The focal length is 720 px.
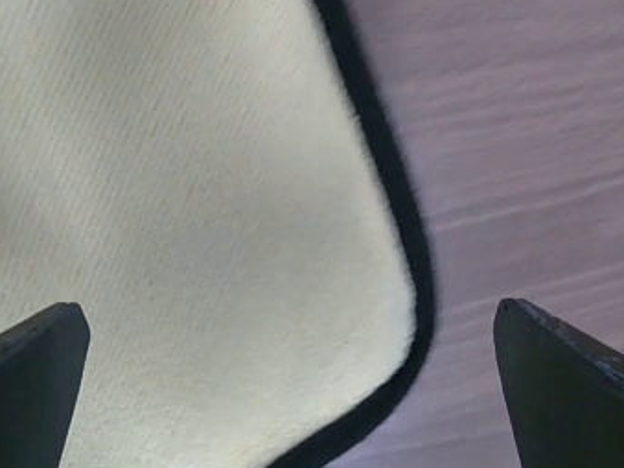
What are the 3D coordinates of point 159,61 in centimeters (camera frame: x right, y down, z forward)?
(-3.5, -4.0, 16.4)

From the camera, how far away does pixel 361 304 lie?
193mm

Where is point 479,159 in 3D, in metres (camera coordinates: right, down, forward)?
(0.046, -0.021, 0.199)

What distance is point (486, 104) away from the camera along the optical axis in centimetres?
19.6

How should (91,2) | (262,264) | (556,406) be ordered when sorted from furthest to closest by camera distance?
(262,264), (91,2), (556,406)

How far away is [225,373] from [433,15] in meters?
0.106

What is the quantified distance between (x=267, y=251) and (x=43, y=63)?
68 mm

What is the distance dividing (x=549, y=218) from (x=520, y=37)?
5.3 centimetres

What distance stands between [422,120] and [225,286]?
0.067 meters

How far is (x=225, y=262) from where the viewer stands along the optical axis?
17.9cm

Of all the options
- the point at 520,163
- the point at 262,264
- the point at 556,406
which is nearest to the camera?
the point at 556,406

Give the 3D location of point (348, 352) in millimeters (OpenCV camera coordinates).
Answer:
(10, 31, 194)

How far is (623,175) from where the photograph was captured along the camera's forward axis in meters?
0.218

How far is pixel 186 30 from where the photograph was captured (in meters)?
0.164

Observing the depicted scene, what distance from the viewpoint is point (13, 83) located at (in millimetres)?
154

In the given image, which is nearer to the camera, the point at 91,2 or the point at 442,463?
the point at 91,2

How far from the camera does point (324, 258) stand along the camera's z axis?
187 mm

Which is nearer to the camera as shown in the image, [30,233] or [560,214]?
[30,233]

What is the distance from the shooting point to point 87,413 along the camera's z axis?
0.568 ft

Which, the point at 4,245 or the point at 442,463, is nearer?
the point at 4,245

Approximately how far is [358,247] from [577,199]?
0.071m

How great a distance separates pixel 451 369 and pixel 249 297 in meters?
0.068

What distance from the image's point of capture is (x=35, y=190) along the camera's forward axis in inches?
6.33
